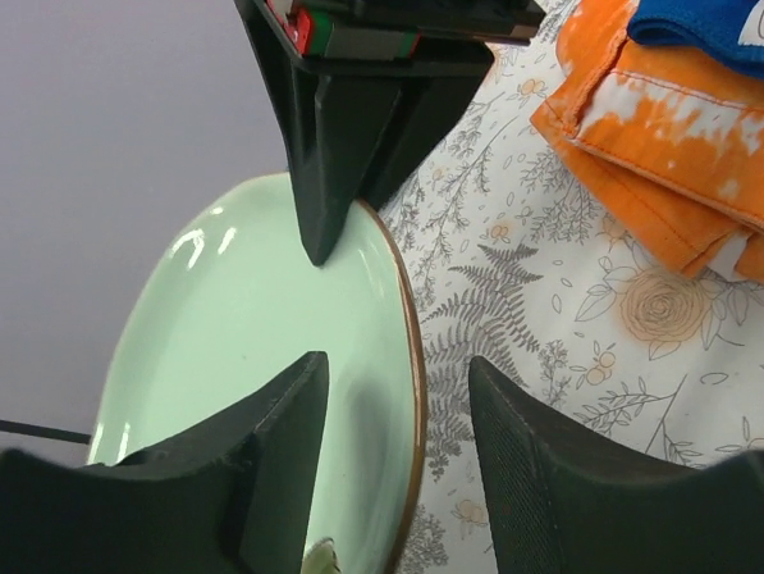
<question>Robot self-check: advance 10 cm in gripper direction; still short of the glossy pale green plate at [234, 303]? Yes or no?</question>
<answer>No.</answer>
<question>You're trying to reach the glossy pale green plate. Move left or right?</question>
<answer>Left.</answer>
